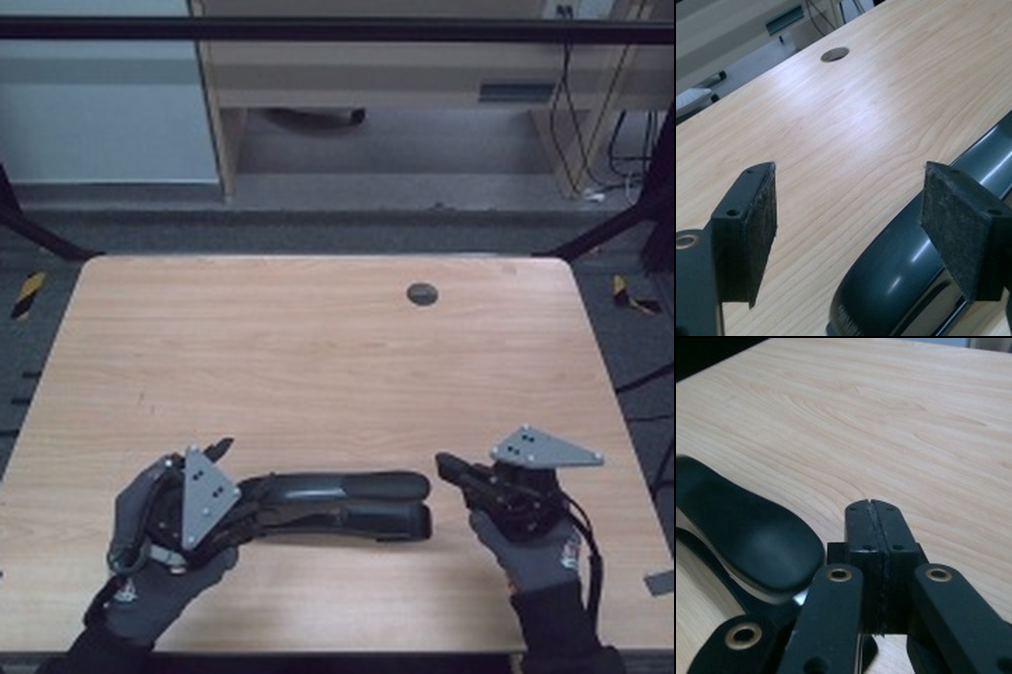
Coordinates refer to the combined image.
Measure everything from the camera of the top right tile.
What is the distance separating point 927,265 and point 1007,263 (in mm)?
83

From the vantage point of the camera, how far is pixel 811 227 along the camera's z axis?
271mm

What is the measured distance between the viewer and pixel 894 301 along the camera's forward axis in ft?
0.490

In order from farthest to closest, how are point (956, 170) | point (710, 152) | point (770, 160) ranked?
point (710, 152) > point (770, 160) > point (956, 170)

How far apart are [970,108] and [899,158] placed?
0.099 meters

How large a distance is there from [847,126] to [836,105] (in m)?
0.053

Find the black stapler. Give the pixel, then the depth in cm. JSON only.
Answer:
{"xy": [993, 165], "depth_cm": 15.7}

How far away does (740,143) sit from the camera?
393mm

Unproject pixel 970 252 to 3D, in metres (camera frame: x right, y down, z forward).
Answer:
(0.031, 0.021, 0.077)

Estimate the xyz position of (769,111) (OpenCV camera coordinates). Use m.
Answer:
(-0.109, -0.083, 0.435)

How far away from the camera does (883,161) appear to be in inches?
12.05

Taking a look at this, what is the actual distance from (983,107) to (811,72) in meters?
0.271

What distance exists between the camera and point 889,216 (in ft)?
0.853

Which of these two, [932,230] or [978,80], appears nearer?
[932,230]

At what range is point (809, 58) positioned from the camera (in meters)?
0.529

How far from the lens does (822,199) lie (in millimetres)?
291

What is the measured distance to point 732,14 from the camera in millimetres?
1375

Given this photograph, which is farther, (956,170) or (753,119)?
(753,119)
